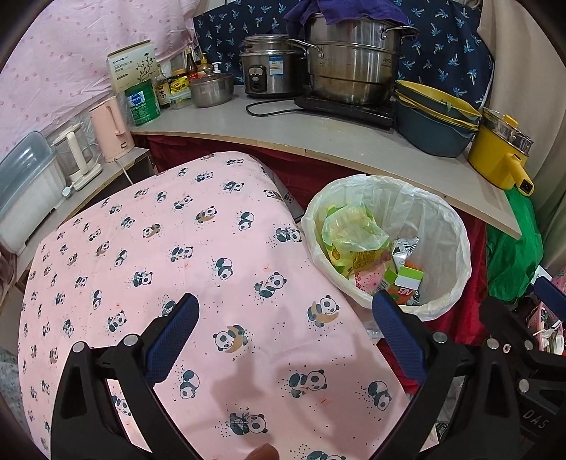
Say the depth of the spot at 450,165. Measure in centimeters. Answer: about 37.9 centimeters
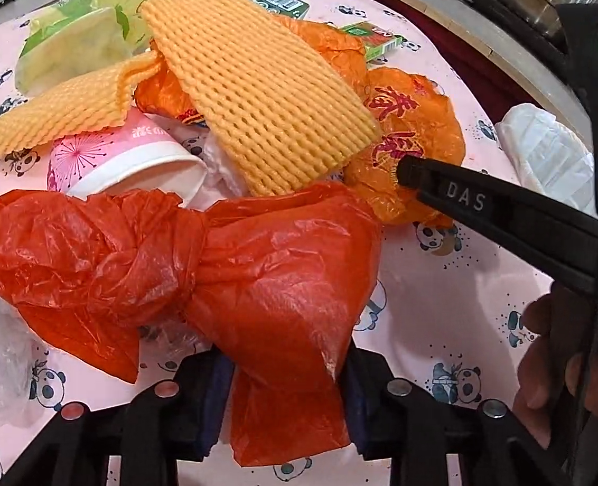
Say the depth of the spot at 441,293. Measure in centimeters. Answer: about 17.5 centimeters
